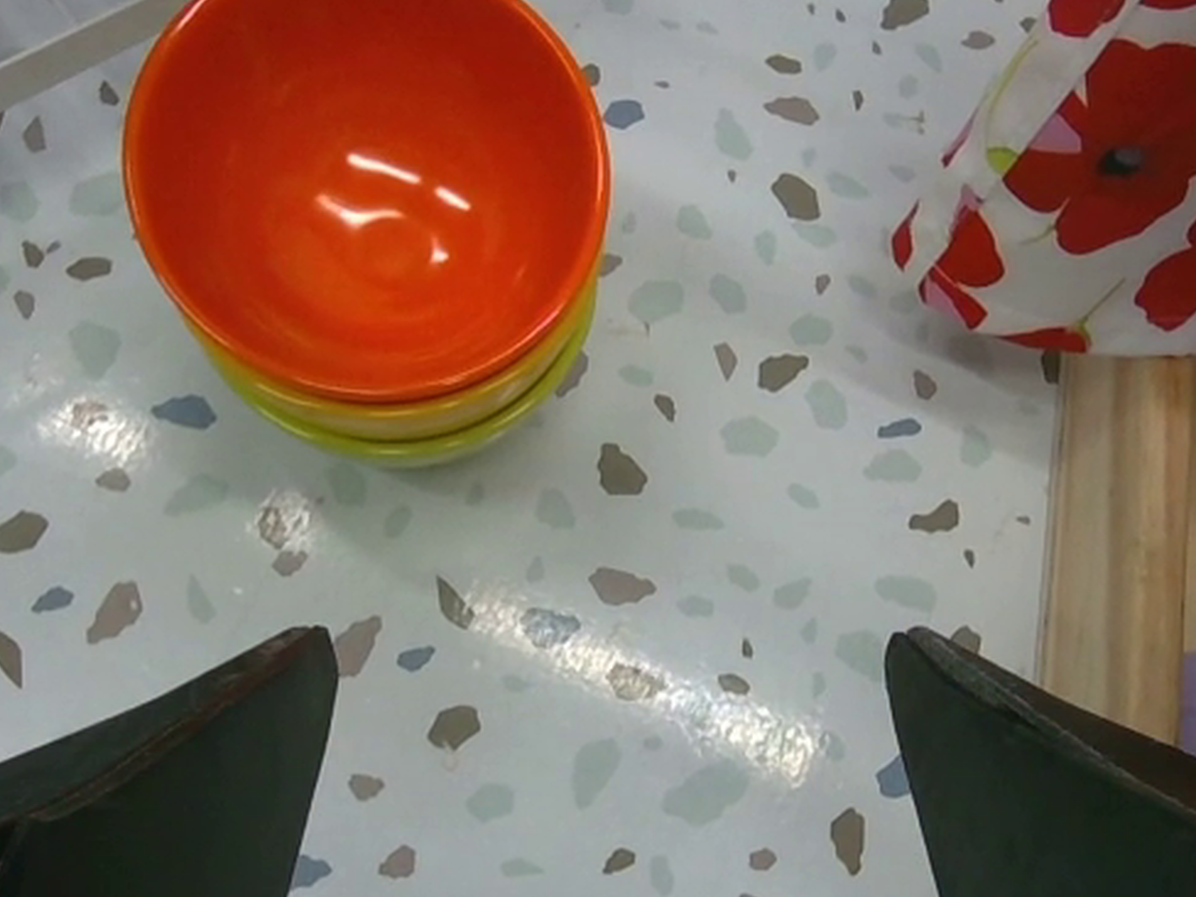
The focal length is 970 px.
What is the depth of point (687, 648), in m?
0.307
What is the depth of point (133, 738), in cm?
9.8
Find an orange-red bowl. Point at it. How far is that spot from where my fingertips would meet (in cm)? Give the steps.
Where the fingertips would meet: at (605, 653), depth ≈ 14.9 cm
Orange-red bowl: at (363, 148), depth ≈ 25.1 cm
Ahead = object depth − fingertip depth = 25.1 − 14.9 = 10.2 cm
Right of the fingertips ≈ -6.4 cm
Down from the fingertips ≈ -11.9 cm
Straight-line distance = √(ahead² + right² + down²) = √(10.2² + (-6.4)² + (-11.9)²) = 16.9 cm
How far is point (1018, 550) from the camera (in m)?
0.330
